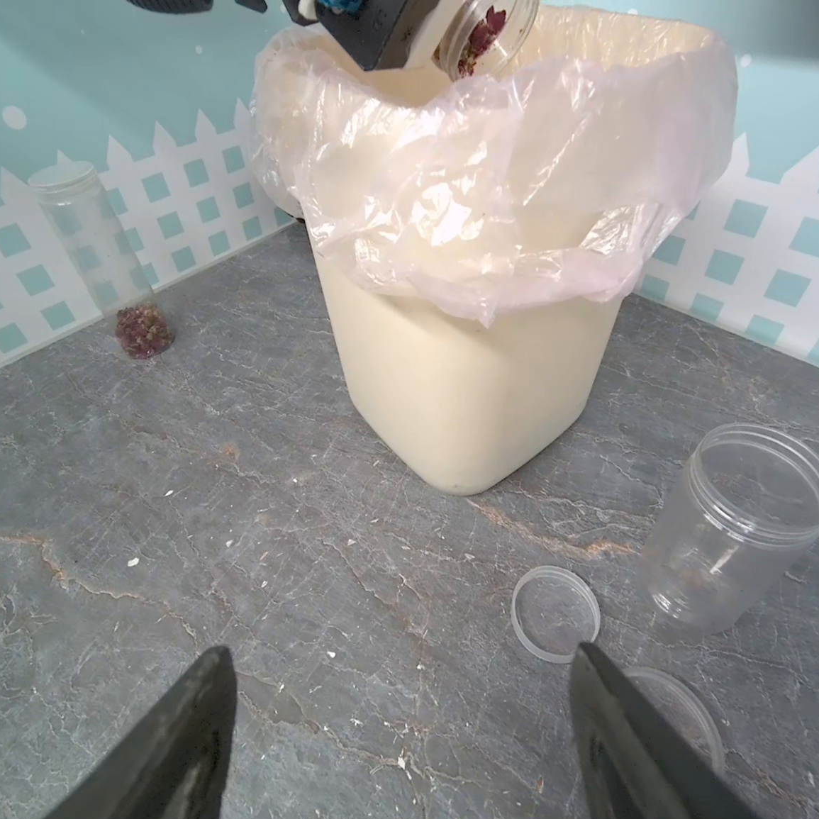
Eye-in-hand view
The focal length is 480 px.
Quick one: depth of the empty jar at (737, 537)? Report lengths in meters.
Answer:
From where the picture was taken, the empty jar at (737, 537) is about 0.235 meters away.
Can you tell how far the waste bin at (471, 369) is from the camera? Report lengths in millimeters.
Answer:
Measured from the camera, the waste bin at (471, 369) is 279 millimeters away.
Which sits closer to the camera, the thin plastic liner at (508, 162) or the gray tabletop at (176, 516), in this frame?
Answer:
Comparing the thin plastic liner at (508, 162) and the gray tabletop at (176, 516), the smaller distance from the camera belongs to the thin plastic liner.
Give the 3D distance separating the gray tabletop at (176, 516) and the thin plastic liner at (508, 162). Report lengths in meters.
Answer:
The gray tabletop at (176, 516) and the thin plastic liner at (508, 162) sit about 0.354 meters from each other.
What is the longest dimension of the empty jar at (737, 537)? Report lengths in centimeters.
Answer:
The longest visible dimension of the empty jar at (737, 537) is 13.0 centimeters.
